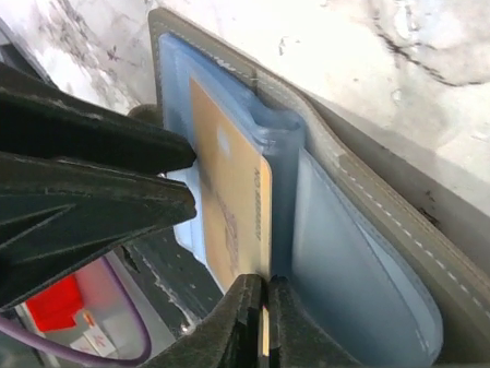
Q1. Compute the distance between the fingertips and the gold card. [metres]
A1. Around 0.040 m to the gold card.

